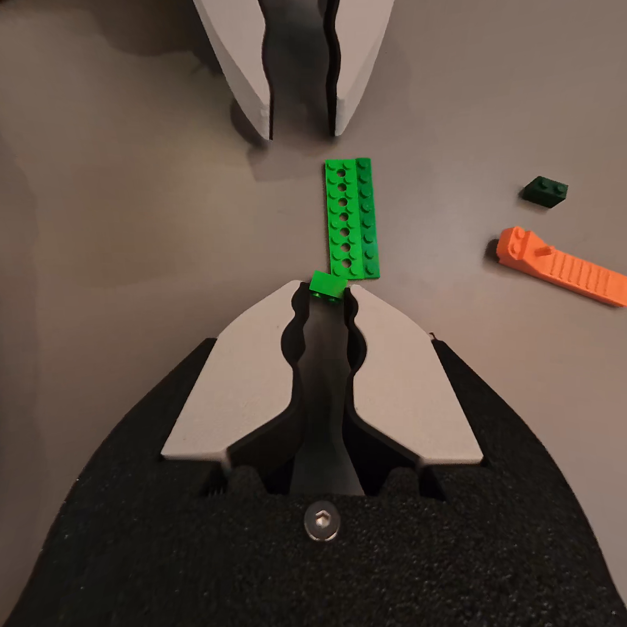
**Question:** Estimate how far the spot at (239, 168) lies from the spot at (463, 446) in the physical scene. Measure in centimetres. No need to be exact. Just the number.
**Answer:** 16

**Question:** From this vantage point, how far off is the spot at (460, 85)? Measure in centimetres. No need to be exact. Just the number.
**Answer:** 17

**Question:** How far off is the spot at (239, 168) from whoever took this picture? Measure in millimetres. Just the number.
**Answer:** 159

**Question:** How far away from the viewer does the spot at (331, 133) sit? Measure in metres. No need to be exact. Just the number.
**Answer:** 0.16

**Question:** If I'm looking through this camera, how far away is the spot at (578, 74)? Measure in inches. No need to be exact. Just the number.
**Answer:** 7

